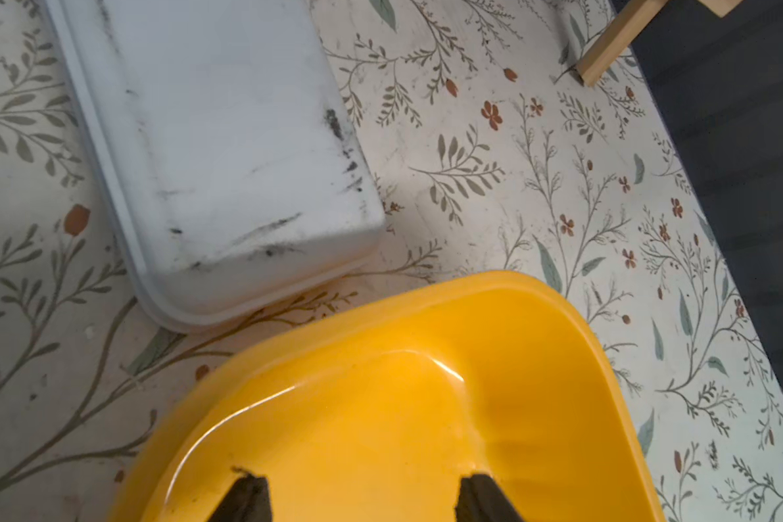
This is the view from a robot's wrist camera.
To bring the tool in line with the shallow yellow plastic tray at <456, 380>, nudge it right.
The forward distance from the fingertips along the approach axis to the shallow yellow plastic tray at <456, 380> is 86 millimeters.
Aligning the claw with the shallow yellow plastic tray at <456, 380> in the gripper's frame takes 44 millimeters right and 49 millimeters down.
